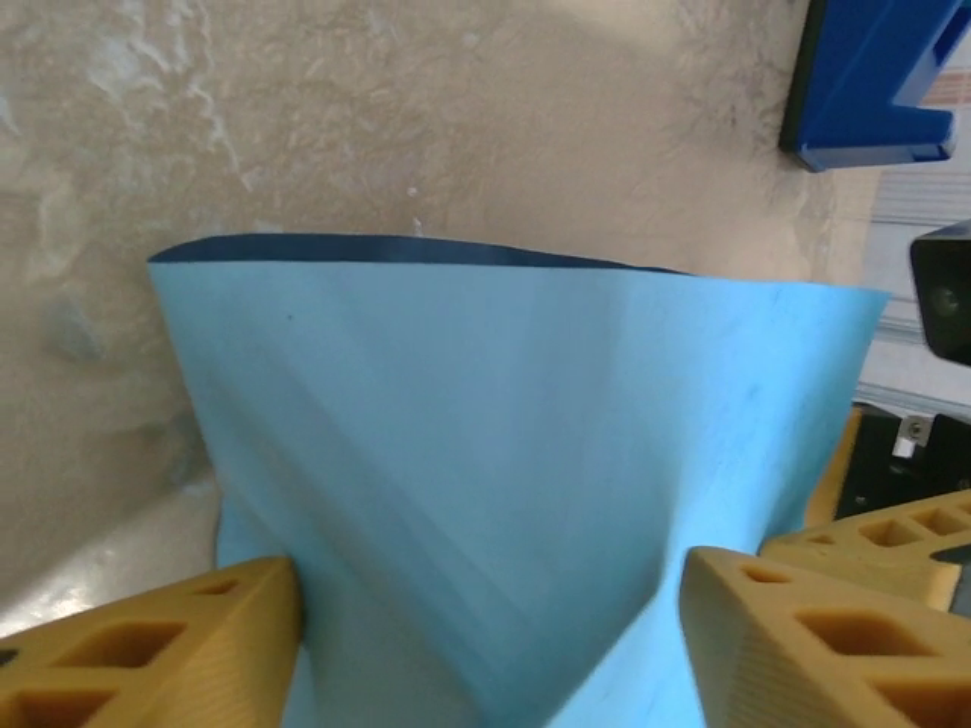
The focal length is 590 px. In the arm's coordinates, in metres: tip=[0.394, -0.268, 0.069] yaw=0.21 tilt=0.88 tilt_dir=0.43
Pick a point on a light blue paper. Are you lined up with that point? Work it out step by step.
Light blue paper: pixel (487, 455)
Going straight down, the gripper lands at: (484, 575)
Error right in the image ~ -0.004 m
Error up in the image ~ 0.023 m
Image right, in the arm's axes = (cos(yaw), sin(yaw)) = (cos(0.21), sin(0.21)) = (0.978, 0.208)
Image up, in the arm's axes = (-sin(yaw), cos(yaw)) = (-0.208, 0.978)
Move = error right * image right + error up * image up = -0.004 * (0.978, 0.208) + 0.023 * (-0.208, 0.978) = (-0.009, 0.022) m
Target = tip + move = (0.394, -0.268) + (-0.009, 0.022) = (0.385, -0.246) m
Distance to move = sqrt((-0.009)**2 + 0.022**2) = 0.024 m
Lined up (within 0.02 m)? 0.024 >= 0.02, so no
